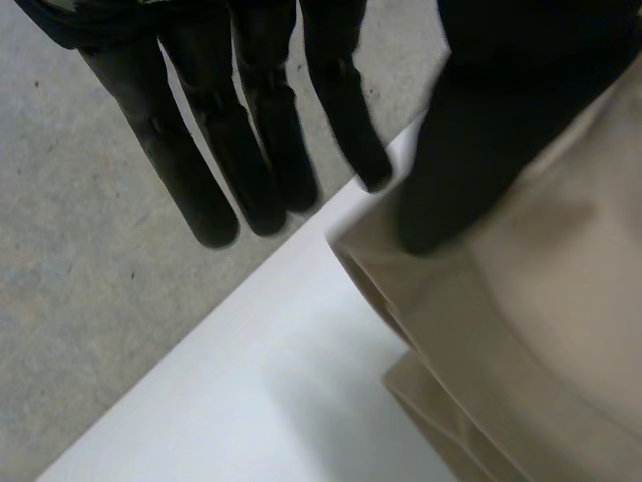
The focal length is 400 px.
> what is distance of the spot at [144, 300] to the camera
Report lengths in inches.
Close to 18.8 inches.
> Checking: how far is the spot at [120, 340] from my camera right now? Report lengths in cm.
Estimated at 47.0 centimeters.
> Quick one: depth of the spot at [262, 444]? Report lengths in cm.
Somewhere near 29.9 centimeters.
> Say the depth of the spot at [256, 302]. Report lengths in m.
The spot at [256, 302] sits about 0.459 meters away.
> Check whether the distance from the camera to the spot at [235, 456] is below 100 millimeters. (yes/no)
No
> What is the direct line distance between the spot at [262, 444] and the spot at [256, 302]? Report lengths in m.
It comes to 0.184 meters.
